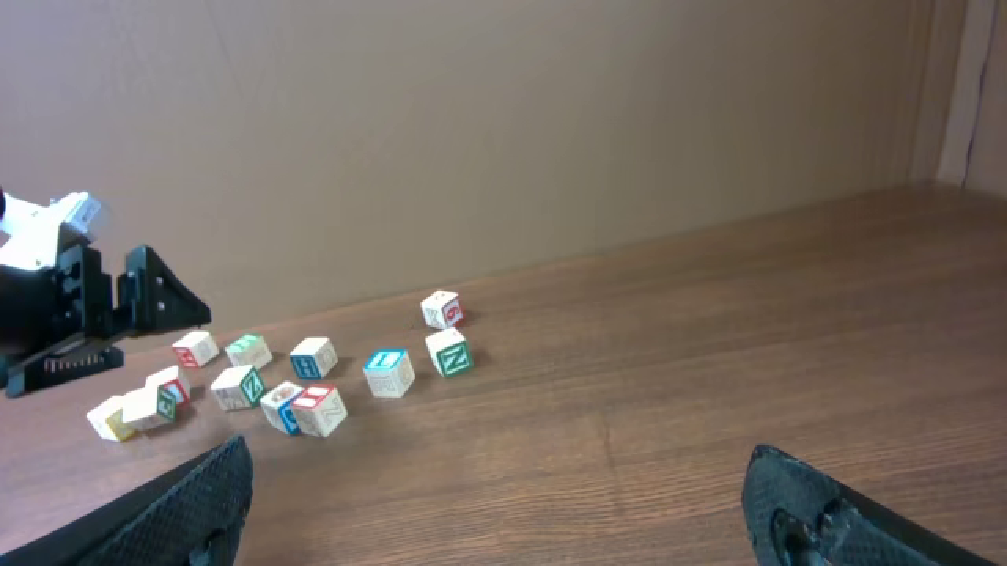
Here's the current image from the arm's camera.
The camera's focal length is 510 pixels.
Could you estimate how far the airplane cube at (312,356) is from the camera? Measure in inches. Number only.
19.2
Could you estimate how far the pale wooden cube at (320,409) is from the camera? Measure in inches. Number only.
16.2
i wonder if the pale wooden cube at (320,409) is wider than 1 inch
Write 1 for yes and 0 for no.
1
How far are the pale wooden cube at (320,409) and the airplane cube at (312,356) from each other? Measure in inches. Number only.
3.6
